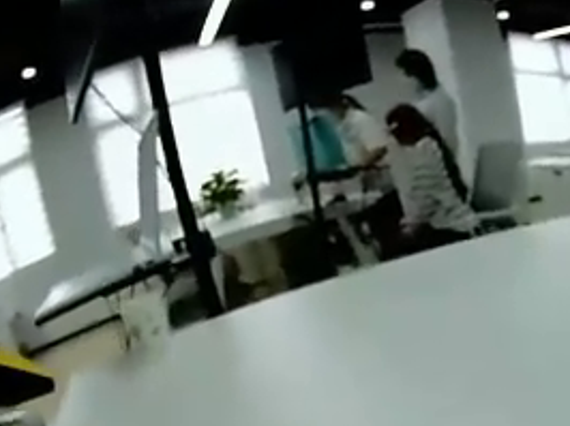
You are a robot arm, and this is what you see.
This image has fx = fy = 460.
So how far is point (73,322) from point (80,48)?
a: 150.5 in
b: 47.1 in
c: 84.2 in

a: 150.5 in

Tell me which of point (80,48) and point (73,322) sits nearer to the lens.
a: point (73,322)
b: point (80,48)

b: point (80,48)

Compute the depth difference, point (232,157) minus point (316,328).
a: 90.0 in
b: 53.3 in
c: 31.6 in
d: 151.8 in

d: 151.8 in

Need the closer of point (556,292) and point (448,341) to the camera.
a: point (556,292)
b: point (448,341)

b: point (448,341)

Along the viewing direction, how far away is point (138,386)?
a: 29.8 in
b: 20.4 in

b: 20.4 in

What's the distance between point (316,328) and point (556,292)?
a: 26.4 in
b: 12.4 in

b: 12.4 in

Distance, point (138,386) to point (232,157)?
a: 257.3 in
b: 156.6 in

b: 156.6 in

